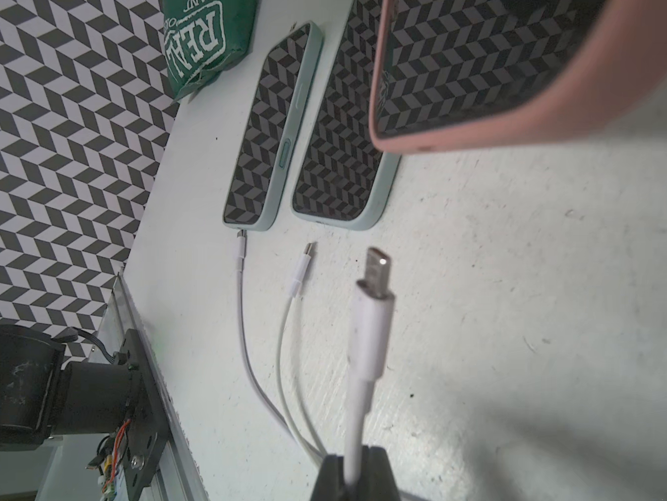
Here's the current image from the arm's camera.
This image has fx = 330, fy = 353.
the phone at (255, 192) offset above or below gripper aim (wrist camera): up 1.0 inches
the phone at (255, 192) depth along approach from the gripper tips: 7.0 inches
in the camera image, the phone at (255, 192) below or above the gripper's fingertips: above
